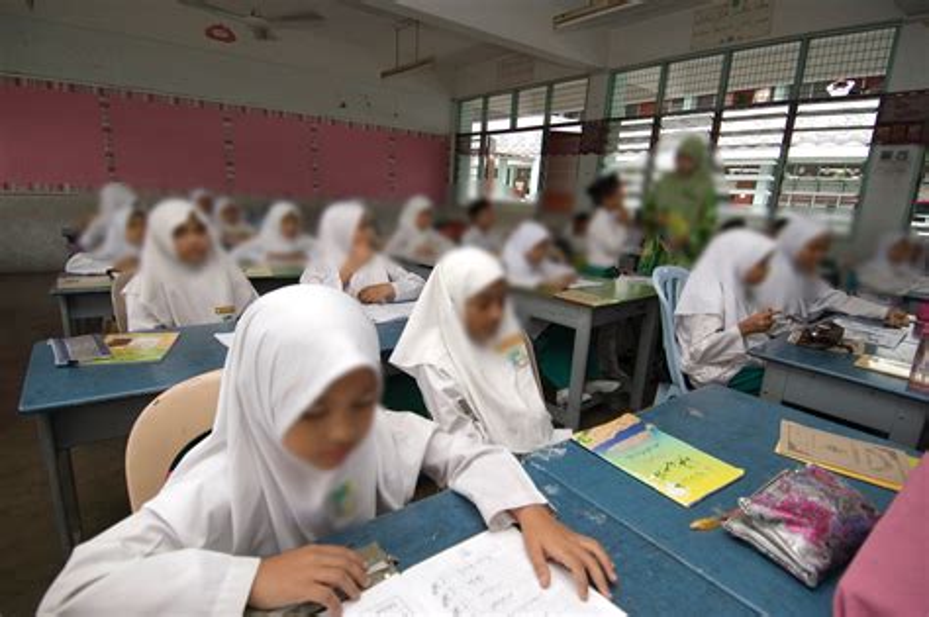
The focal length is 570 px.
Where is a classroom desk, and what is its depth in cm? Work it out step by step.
Pixel: (114, 402)
Edge pixels: (40, 437), (404, 320)
Size in the image = √((404 − 40)² + (437 − 320)²) = 382 px
Actual size ≈ 100.6 cm
Depth = focal length × actual size ÷ size in the image = 570 × 100.6 ÷ 382 = 150.1 cm
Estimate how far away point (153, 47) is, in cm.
50.5
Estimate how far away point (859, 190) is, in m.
0.420
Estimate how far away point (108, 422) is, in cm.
149.2
